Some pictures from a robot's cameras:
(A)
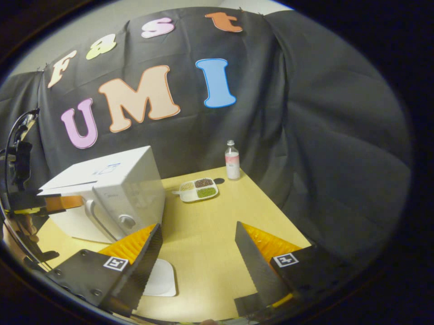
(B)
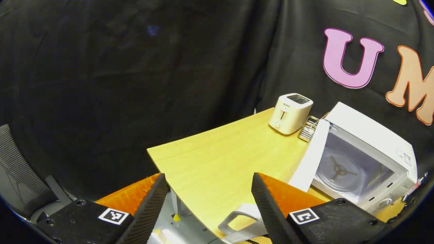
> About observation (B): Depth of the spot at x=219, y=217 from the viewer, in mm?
Roughly 338 millimeters.
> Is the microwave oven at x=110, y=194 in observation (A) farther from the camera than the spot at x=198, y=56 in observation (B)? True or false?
False.
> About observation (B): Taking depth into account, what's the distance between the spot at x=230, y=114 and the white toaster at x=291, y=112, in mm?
Roughly 430 millimeters.
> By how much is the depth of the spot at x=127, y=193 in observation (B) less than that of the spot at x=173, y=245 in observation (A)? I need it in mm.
246 millimeters.
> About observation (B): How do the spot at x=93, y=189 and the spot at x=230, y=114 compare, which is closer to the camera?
The spot at x=93, y=189.
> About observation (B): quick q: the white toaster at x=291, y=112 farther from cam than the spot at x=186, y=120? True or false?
False.
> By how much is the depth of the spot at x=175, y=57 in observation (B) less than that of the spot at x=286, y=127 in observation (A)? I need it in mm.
191 millimeters.
